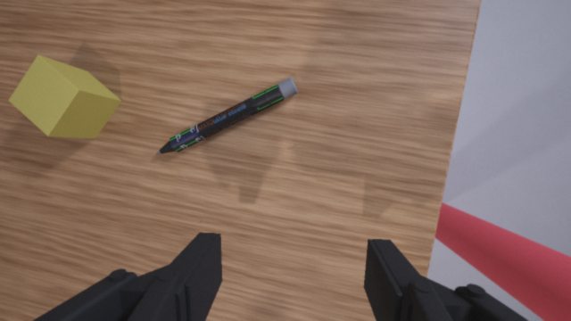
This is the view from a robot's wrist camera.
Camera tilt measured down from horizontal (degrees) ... 82
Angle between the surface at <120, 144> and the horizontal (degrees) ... 0
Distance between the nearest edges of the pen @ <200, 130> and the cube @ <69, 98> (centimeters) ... 4.2
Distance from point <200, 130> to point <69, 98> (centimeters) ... 7.0
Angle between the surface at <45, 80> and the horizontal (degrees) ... 0
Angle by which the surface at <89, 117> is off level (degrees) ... 90
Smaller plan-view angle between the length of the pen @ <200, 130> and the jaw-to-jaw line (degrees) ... 26
